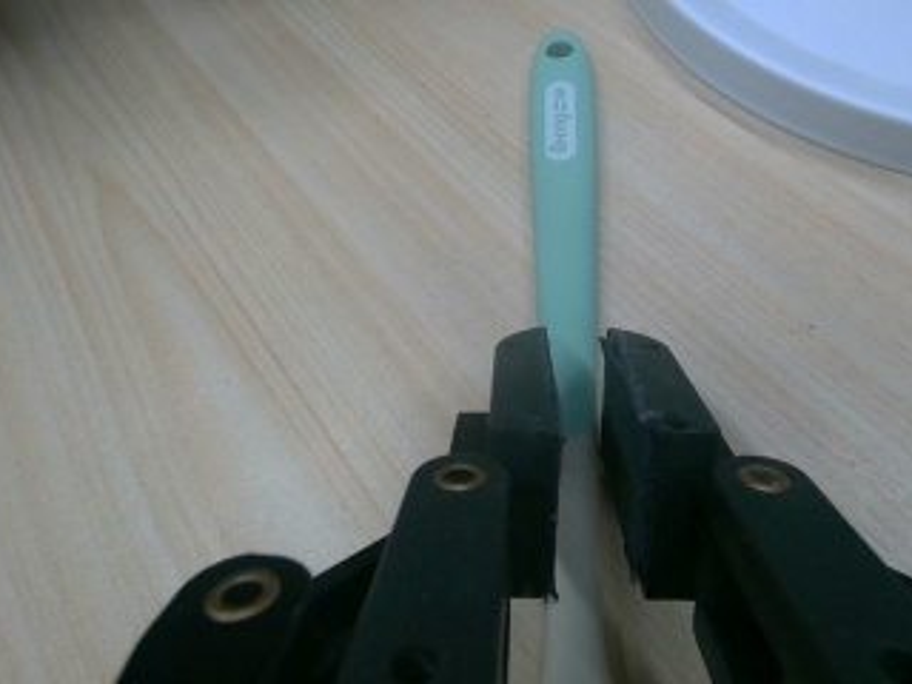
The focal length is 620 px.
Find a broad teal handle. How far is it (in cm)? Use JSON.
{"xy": [562, 192], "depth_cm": 12.2}
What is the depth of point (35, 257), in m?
0.15
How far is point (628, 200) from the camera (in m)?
0.14
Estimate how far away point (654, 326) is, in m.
0.12
